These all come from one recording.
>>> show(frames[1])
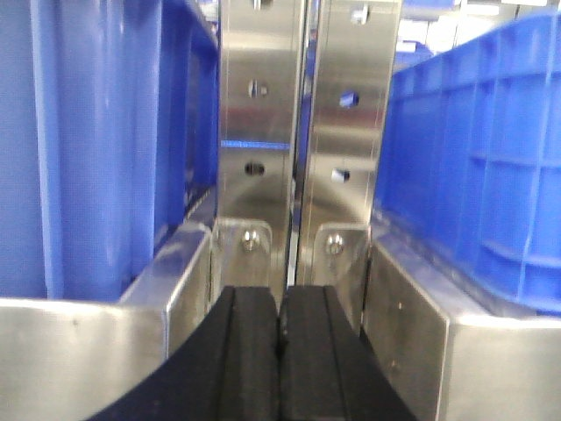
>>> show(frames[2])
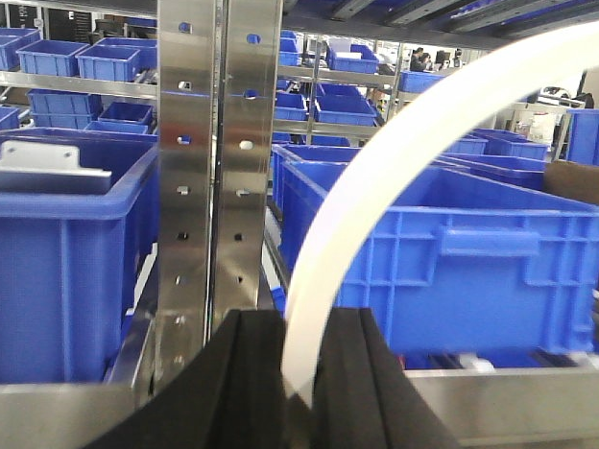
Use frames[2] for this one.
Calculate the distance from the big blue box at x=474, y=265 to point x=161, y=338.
The distance of the big blue box at x=474, y=265 from point x=161, y=338 is about 335mm.

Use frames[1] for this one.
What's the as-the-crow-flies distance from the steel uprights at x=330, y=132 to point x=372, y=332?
The direct distance between the steel uprights at x=330, y=132 and point x=372, y=332 works out to 151mm.

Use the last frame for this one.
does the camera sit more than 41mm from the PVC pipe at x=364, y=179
yep

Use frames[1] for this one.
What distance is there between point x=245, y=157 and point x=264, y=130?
Between point x=245, y=157 and point x=264, y=130, the distance is 21mm.

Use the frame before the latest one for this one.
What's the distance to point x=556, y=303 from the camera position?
In camera coordinates, point x=556, y=303 has a depth of 224mm.

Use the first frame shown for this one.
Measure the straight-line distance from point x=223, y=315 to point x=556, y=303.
The straight-line distance between point x=223, y=315 and point x=556, y=303 is 205mm.

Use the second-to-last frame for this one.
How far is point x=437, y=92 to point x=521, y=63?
Straight-line distance, point x=437, y=92 to point x=521, y=63: 59mm.

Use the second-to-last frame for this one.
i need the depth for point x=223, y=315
Point x=223, y=315 sits 97mm from the camera.

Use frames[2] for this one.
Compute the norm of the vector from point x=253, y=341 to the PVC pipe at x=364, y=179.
The distance separating point x=253, y=341 and the PVC pipe at x=364, y=179 is roughly 40mm.

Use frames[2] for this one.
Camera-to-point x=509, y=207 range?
Relative to the camera, point x=509, y=207 sits at a depth of 683mm.

